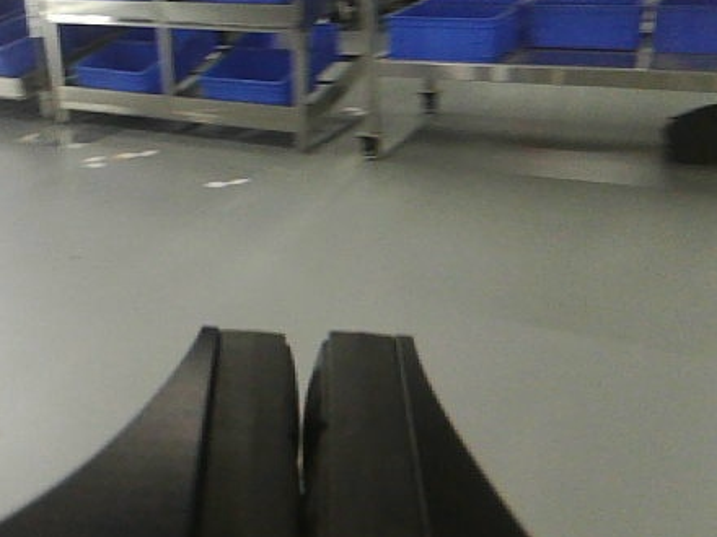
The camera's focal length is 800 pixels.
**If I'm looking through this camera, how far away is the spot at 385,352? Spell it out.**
eleven centimetres

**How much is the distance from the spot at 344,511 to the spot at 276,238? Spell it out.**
two hundred twenty-five centimetres

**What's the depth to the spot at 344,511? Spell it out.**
eight centimetres

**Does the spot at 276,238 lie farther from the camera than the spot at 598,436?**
yes

